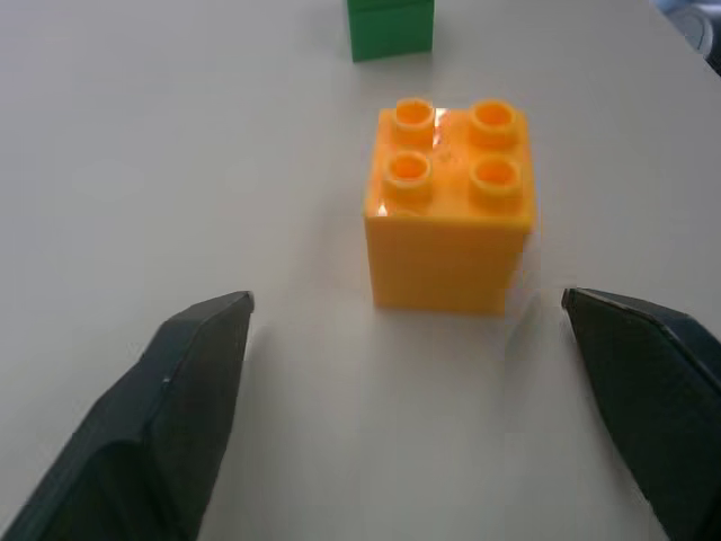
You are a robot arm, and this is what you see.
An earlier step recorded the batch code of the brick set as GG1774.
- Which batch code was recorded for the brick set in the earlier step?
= The recorded batch code was GG1774.
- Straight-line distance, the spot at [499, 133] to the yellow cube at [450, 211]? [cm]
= 2.1
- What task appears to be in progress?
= Grasping a toy brick
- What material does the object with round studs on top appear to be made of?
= It appears to be made of glossy plastic.
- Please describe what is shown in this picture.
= Two dark gripper fingers are positioned over a pale grey surface near an orange-yellow toy brick with four studs, with part of a green block visible behind it.
